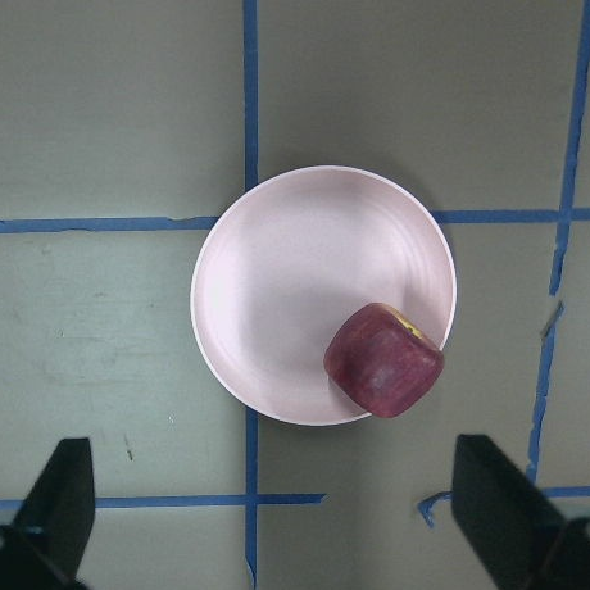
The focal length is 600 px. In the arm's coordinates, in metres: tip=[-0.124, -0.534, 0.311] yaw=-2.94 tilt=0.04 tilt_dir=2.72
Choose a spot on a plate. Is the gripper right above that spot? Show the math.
Plate: at (318, 243)
Spot straight below the gripper: (240, 265)
Offset right in the picture ≈ 0.059 m
Offset up in the picture ≈ 0.016 m
Picture right, in the arm's axes = (cos(yaw), sin(yaw)) = (cos(-2.94), sin(-2.94)) = (-0.980, -0.200)
Picture up, in the arm's axes = (-sin(yaw), cos(yaw)) = (0.200, -0.980)
Move = offset right · picture right + offset up · picture up = 0.059 · (-0.980, -0.200) + 0.016 · (0.200, -0.980) = (-0.055, -0.027) m
Goal = tip + move = (-0.124, -0.534) + (-0.055, -0.027) = (-0.179, -0.561) m
Distance to move = √((-0.055)² + (-0.027)²) = 0.061 m
Lined up (within 0.02 m)? 0.061 ≥ 0.02, so no
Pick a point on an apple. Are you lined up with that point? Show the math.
Apple: at (381, 359)
Spot straight below the gripper: (240, 265)
Offset right in the picture ≈ 0.093 m
Offset up in the picture ≈ -0.056 m
Picture right, in the arm's axes = (cos(yaw), sin(yaw)) = (cos(-2.94), sin(-2.94)) = (-0.980, -0.200)
Picture up, in the arm's axes = (-sin(yaw), cos(yaw)) = (0.200, -0.980)
Move = offset right · picture right + offset up · picture up = 0.093 · (-0.980, -0.200) + (-0.056) · (0.200, -0.980) = (-0.102, 0.036) m
Goal = tip + move = (-0.124, -0.534) + (-0.102, 0.036) = (-0.226, -0.498) m
Distance to move = √((-0.102)² + 0.036²) = 0.108 m
Lined up (within 0.02 m)? 0.108 ≥ 0.02, so no
